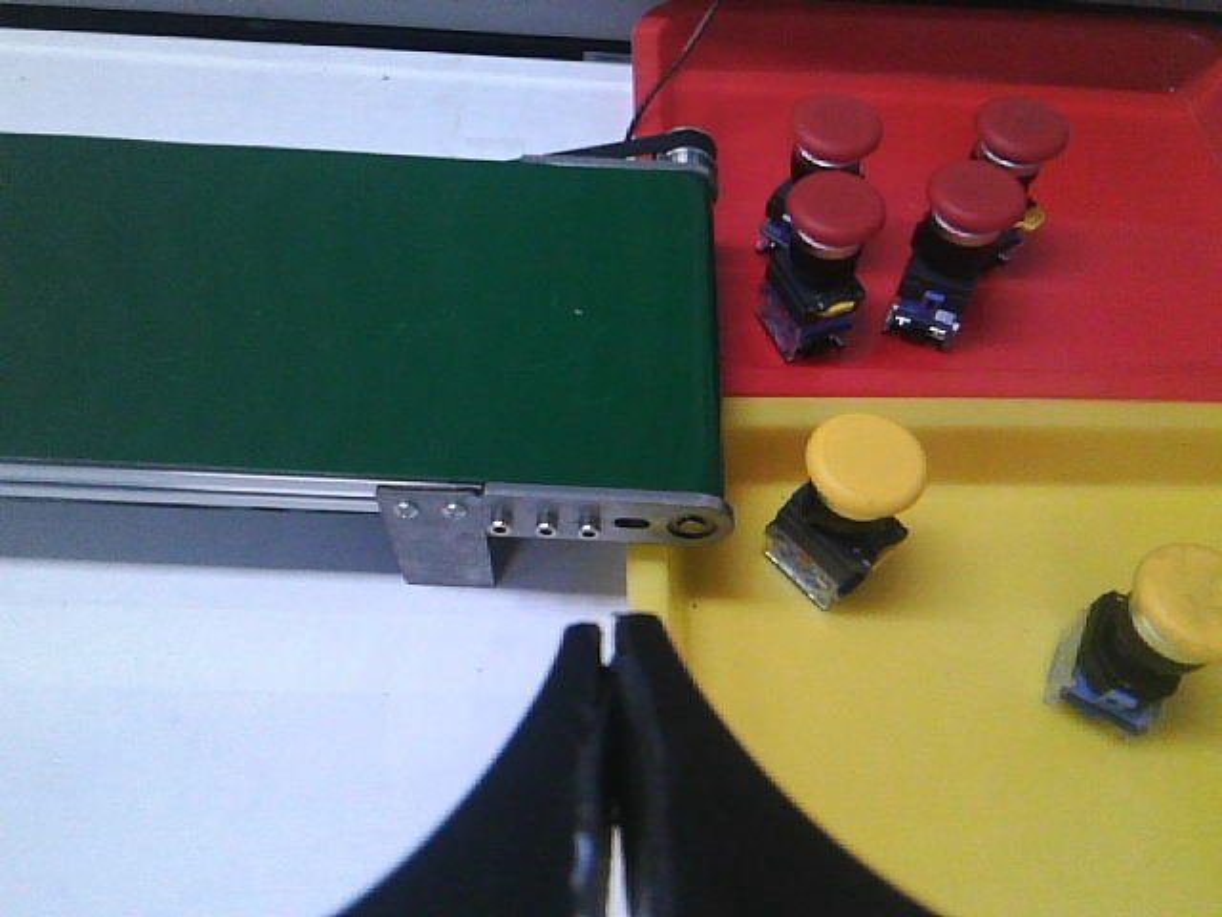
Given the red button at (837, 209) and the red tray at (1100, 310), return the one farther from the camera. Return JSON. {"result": "red tray"}
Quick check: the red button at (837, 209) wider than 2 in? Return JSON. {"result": false}
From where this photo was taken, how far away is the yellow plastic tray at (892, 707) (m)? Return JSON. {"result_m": 0.329}
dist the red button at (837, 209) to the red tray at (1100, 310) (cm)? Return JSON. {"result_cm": 16.2}
